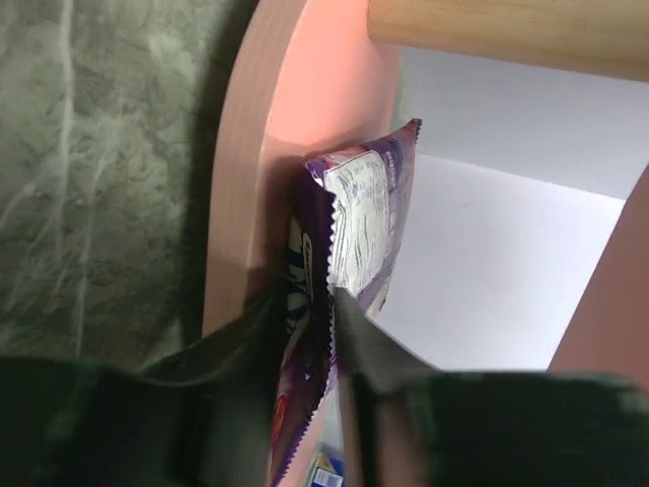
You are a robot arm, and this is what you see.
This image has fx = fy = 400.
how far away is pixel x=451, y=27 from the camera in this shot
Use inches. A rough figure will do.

Approx. 6 in.

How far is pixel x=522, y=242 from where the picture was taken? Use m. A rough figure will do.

Approx. 0.60 m.

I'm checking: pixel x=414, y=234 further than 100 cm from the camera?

No.

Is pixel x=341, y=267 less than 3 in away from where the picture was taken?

No.

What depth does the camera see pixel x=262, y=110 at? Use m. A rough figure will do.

Approx. 0.11 m.

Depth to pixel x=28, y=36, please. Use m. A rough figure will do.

Approx. 0.07 m.

